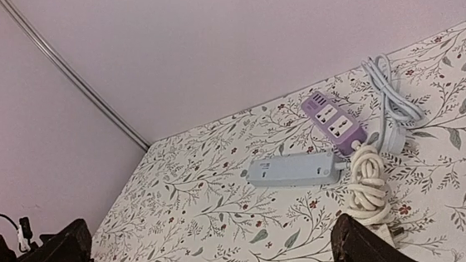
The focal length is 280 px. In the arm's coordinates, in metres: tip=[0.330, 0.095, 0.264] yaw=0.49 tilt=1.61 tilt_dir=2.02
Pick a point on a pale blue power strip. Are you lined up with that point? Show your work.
Pale blue power strip: at (295, 168)
Spot straight below the gripper: below the image
Offset right in the image ≈ -0.016 m
Offset up in the image ≈ 0.270 m
Image right, in the arm's axes = (cos(yaw), sin(yaw)) = (cos(0.49), sin(0.49)) = (0.882, 0.471)
Image up, in the arm's axes = (-sin(yaw), cos(yaw)) = (-0.471, 0.882)
Move = offset right × image right + offset up × image up = -0.016 × (0.882, 0.471) + 0.270 × (-0.471, 0.882) = (-0.141, 0.231) m
Target = tip + move = (0.330, 0.095) + (-0.141, 0.231) = (0.189, 0.326) m
Distance to move = √((-0.141)² + 0.231²) = 0.271 m
Lined up (within 0.02 m)? 0.271 ≥ 0.02, so no
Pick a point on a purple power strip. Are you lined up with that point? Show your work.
Purple power strip: at (332, 124)
Spot straight below the gripper: below the image
Offset right in the image ≈ 0.071 m
Offset up in the image ≈ 0.302 m
Image right, in the arm's axes = (cos(yaw), sin(yaw)) = (cos(0.49), sin(0.49)) = (0.882, 0.471)
Image up, in the arm's axes = (-sin(yaw), cos(yaw)) = (-0.471, 0.882)
Move = offset right × image right + offset up × image up = 0.071 × (0.882, 0.471) + 0.302 × (-0.471, 0.882) = (-0.080, 0.300) m
Target = tip + move = (0.330, 0.095) + (-0.080, 0.300) = (0.250, 0.395) m
Distance to move = √((-0.080)² + 0.300²) = 0.310 m
Lined up (within 0.02 m)? 0.310 ≥ 0.02, so no
